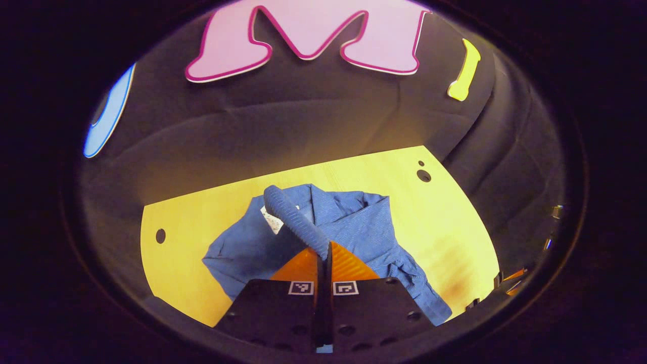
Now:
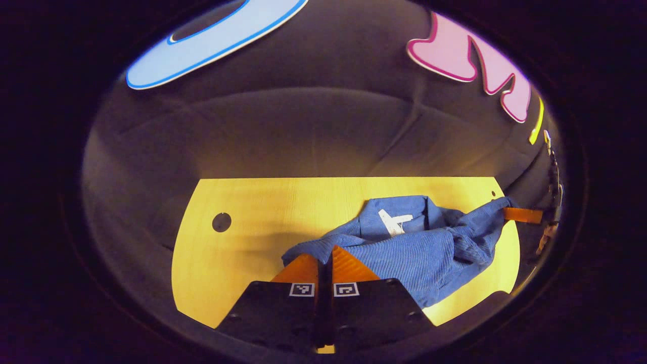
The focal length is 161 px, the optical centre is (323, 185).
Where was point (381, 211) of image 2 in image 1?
[263, 207]
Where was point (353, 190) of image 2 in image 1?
[243, 192]
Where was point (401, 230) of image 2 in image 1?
[286, 223]
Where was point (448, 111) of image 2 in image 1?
[268, 100]
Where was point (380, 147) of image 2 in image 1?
[235, 152]
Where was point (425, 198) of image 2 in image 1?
[309, 186]
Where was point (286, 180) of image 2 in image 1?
[195, 194]
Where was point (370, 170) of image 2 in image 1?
[250, 171]
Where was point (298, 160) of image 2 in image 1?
[187, 178]
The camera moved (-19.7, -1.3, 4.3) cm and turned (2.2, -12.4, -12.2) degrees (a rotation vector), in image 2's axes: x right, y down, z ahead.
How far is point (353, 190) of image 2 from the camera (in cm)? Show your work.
Match in image 1: (243, 192)
Lens distortion: too large to triangulate
Depth by eye ≈ 38.4 cm
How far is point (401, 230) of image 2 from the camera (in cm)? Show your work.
Match in image 1: (286, 223)
Lens distortion: too large to triangulate
Depth by eye ≈ 31.1 cm
